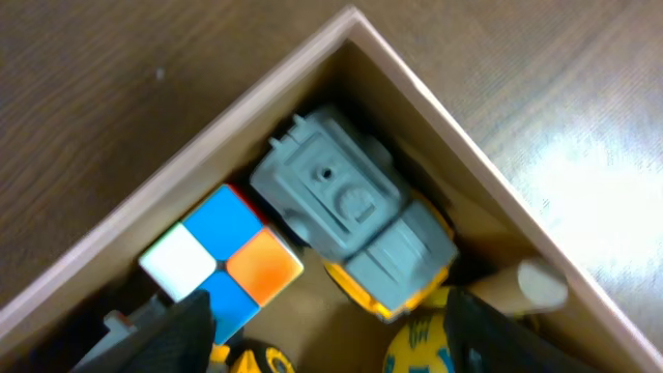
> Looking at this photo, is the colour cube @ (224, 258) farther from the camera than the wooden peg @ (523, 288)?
Yes
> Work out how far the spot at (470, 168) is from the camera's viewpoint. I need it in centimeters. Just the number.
10.3
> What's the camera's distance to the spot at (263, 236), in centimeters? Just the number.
14.2
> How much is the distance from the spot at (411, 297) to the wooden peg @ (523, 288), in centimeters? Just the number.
4.2
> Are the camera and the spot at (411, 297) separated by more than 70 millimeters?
Yes
